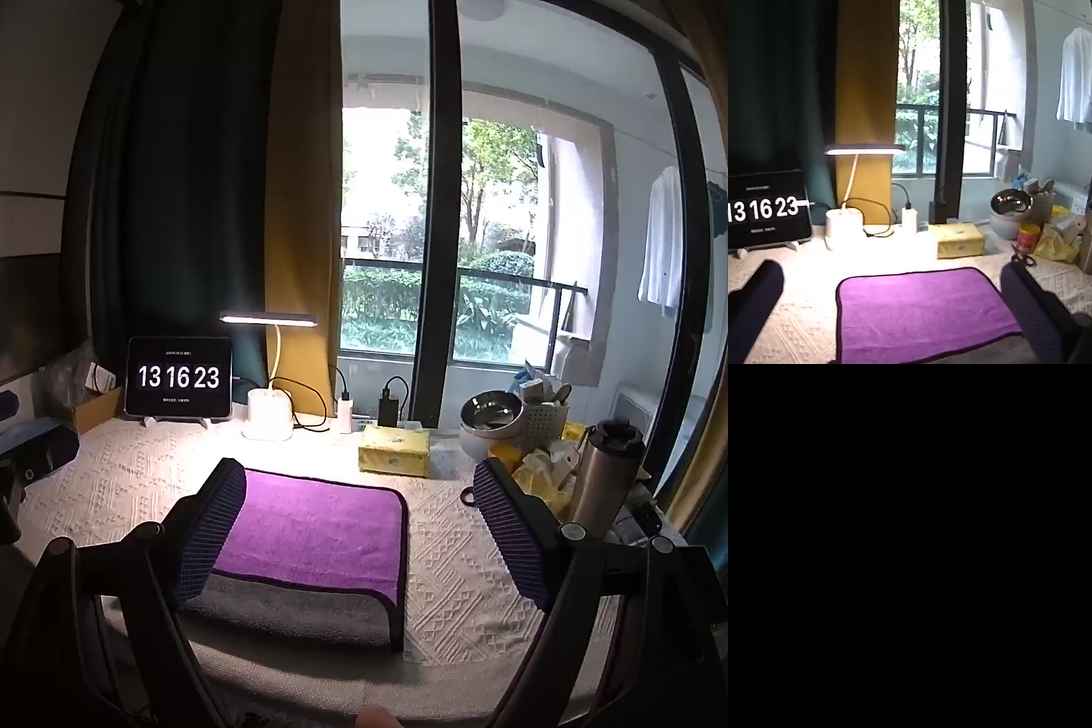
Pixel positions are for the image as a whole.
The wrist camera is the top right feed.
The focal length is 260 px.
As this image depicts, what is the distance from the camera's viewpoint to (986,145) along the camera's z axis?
8.764 ft

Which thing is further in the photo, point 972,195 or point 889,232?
point 972,195

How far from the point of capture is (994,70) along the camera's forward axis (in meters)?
2.700

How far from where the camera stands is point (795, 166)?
2.066 feet

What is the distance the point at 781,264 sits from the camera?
502 millimetres

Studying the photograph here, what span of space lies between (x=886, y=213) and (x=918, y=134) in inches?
70.79

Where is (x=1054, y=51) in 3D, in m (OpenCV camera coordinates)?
(1.473, -1.304, 2.111)

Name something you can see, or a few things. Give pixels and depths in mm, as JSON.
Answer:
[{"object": "towel", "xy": [921, 311], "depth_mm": 405}, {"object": "tablet clock", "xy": [761, 209], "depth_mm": 558}, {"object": "yellow tissue box", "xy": [960, 241], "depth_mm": 584}, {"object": "lit desk lamp", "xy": [844, 221], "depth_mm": 623}]

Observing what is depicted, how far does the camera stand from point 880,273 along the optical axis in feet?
1.701

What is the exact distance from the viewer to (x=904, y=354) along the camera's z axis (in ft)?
1.019

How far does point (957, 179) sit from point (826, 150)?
0.502 meters

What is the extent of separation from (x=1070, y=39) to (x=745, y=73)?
7.381 ft

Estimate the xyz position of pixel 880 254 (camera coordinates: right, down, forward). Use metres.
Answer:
(-0.066, 0.171, 0.597)

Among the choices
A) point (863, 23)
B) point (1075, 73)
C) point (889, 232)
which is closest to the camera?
point (863, 23)

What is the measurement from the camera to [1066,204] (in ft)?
6.988

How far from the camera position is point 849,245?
0.612 meters

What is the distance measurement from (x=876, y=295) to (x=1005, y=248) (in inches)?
14.51

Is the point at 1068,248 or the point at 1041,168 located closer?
the point at 1068,248
